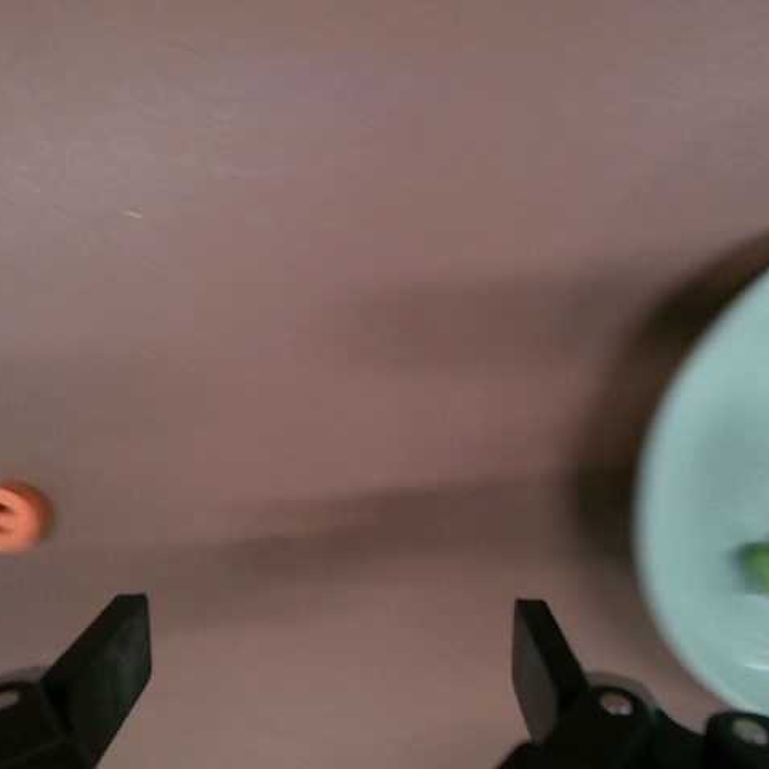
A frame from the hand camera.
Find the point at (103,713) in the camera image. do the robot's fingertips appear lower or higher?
higher
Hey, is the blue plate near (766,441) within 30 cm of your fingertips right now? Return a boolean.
true
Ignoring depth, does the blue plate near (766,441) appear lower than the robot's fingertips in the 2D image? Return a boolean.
false
